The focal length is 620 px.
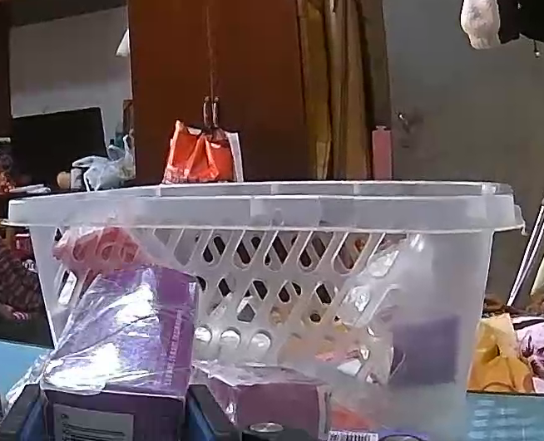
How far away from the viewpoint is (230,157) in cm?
248.9

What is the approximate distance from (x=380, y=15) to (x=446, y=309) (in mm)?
2632

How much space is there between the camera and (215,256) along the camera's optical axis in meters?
0.290

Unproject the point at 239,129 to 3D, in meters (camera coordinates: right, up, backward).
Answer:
(-0.129, 0.371, -2.539)

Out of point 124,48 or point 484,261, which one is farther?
point 124,48

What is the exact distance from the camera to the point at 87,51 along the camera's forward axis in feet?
10.381

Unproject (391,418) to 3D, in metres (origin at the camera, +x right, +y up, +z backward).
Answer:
(0.059, -0.090, -0.276)

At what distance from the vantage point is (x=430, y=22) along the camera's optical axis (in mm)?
2586

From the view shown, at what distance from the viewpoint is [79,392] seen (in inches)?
4.47

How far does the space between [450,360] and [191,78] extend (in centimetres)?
243.1

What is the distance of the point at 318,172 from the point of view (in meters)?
2.601

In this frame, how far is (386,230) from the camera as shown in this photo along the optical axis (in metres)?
0.247

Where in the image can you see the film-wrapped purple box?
(123,404)

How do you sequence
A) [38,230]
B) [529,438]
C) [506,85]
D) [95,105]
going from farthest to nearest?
1. [95,105]
2. [506,85]
3. [38,230]
4. [529,438]

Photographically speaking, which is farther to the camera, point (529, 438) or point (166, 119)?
point (166, 119)

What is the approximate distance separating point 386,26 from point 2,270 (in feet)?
6.353

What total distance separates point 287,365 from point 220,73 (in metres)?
2.359

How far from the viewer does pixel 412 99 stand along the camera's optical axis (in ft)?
8.690
